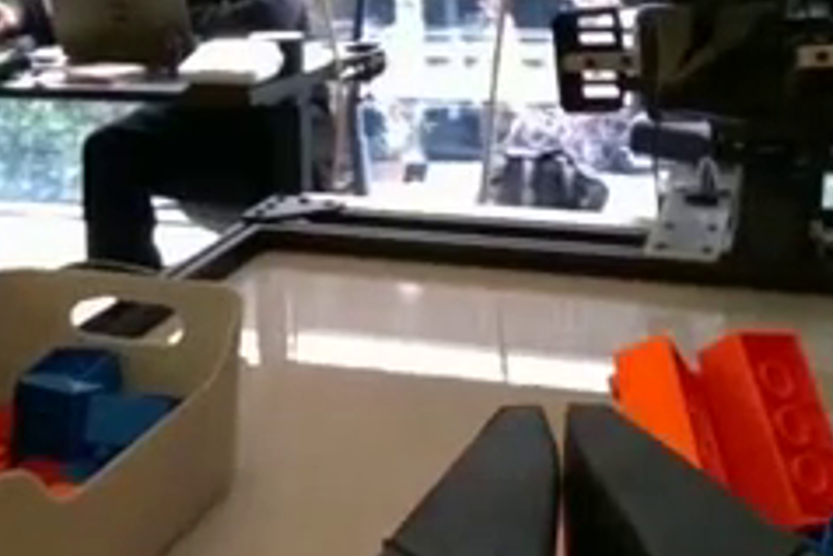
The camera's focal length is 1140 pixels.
Centring the long red block seen at (796,480) horizontally in the photo means moving it to the left.
If the orange block seen at (656,382) were picked up and set down at the long red block seen at (796,480), it would have traveled across the image to the right.
Along the image's vertical axis, the orange block seen at (656,382) is displaced from the long red block seen at (796,480) in this direction: up.
